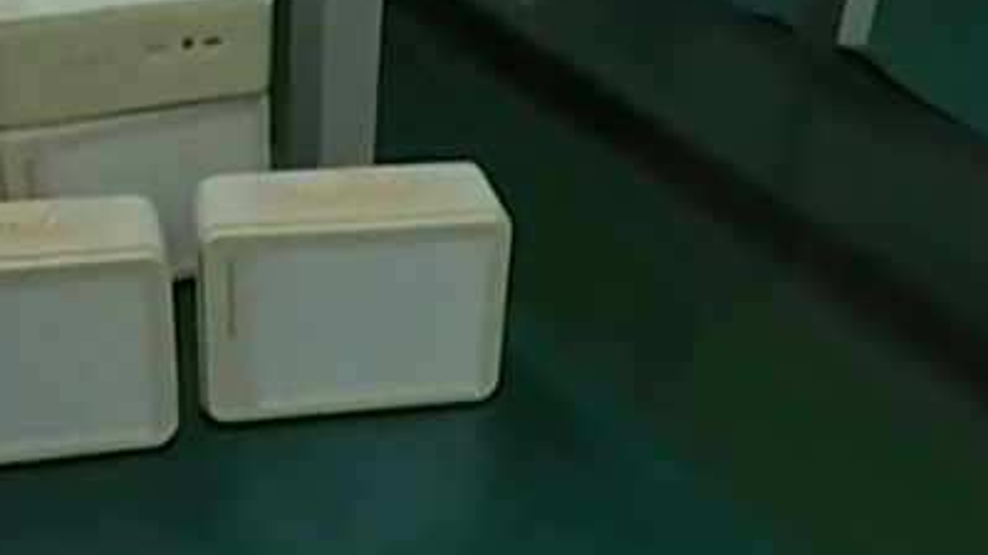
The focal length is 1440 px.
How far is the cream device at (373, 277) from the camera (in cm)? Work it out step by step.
Opposite edges: (196, 292), (507, 292)
Real size ≈ 14.5 cm
Size in the image = 507 - 196 = 311 px
Distance from the camera = focal length * real size / size in the image = 1440 * 14.5 / 311 = 67.1 cm
